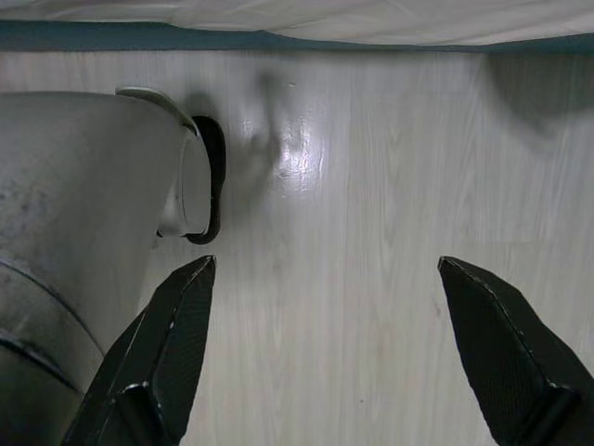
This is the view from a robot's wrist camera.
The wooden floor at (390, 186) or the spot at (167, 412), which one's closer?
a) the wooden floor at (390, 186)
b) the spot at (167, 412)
b
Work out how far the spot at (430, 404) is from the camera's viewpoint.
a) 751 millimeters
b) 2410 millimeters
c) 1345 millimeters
a
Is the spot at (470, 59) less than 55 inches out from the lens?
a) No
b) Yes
b
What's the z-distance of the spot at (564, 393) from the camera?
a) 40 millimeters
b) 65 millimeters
b
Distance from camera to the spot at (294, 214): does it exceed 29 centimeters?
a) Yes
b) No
a
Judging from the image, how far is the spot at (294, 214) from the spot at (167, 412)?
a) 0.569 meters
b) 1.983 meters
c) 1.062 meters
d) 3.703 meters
a
